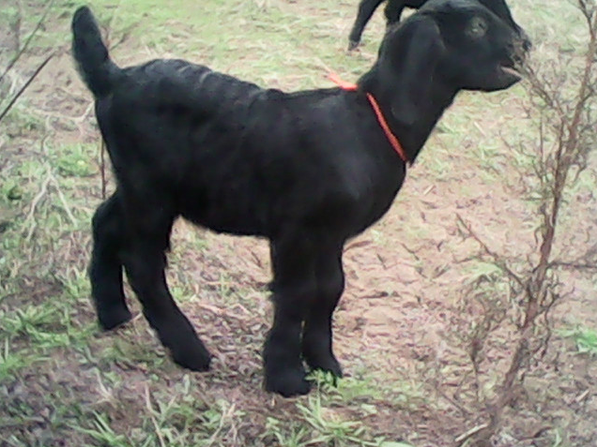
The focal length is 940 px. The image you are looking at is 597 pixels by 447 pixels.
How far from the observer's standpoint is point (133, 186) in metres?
2.84

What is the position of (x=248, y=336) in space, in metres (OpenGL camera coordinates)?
(-0.18, -0.40, -3.35)

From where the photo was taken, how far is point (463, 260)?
368 centimetres

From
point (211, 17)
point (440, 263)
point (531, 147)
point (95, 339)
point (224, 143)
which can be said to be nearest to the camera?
point (224, 143)

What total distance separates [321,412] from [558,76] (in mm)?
1224

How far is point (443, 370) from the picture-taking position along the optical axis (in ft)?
10.6

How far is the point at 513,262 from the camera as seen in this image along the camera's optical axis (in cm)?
395

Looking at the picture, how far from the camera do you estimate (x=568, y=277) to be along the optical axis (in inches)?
151

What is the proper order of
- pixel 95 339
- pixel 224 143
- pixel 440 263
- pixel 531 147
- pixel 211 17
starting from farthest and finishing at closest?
pixel 211 17
pixel 531 147
pixel 440 263
pixel 95 339
pixel 224 143

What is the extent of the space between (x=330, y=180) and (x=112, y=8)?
3.57m

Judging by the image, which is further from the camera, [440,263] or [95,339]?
[440,263]

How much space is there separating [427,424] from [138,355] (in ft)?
3.21

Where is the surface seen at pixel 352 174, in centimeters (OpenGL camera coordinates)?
(15, 14, -266)

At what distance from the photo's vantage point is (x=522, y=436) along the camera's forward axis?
2.87 metres

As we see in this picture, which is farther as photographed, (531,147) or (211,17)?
(211,17)

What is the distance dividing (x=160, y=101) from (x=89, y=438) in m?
1.01

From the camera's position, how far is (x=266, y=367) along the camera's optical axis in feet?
9.68

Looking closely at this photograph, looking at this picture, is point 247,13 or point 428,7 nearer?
point 428,7

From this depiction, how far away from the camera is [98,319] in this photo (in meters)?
3.28

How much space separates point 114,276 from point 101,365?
29 cm

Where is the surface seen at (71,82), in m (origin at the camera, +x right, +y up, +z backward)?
(-1.24, 0.77, -5.19)

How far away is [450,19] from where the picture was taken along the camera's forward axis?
2725 millimetres

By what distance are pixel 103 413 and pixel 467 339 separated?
1.12m
